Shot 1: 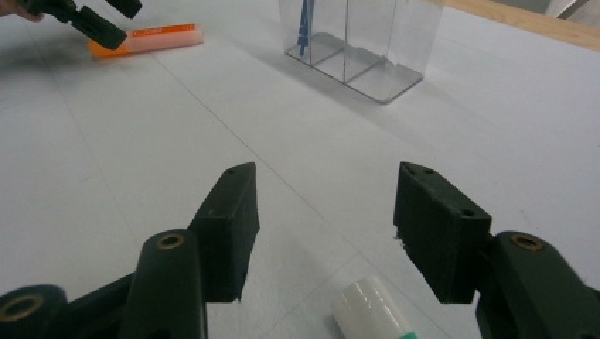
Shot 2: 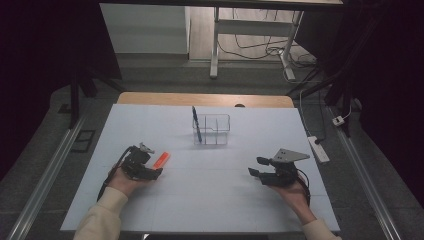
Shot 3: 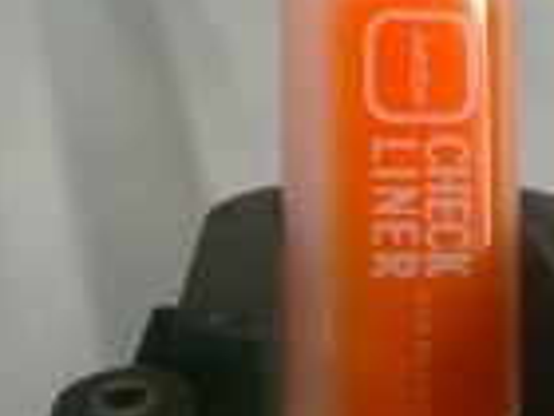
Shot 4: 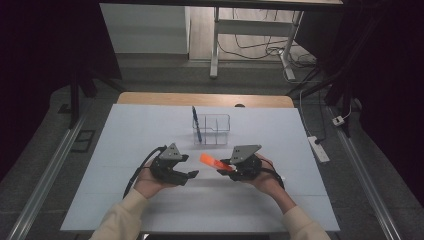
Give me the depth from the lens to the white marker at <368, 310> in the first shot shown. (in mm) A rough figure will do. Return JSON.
{"answer_mm": 122}
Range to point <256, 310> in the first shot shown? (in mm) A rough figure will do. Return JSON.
{"answer_mm": 149}
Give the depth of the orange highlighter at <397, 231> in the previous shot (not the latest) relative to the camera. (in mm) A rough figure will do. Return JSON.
{"answer_mm": 81}
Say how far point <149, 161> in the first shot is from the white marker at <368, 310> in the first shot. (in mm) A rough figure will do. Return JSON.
{"answer_mm": 178}
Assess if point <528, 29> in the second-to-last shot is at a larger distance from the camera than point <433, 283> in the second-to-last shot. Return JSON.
{"answer": true}
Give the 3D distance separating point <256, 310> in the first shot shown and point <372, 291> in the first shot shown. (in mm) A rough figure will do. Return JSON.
{"answer_mm": 58}
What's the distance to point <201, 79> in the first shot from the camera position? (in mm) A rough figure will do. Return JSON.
{"answer_mm": 288}
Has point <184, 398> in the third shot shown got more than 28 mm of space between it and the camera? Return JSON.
{"answer": true}
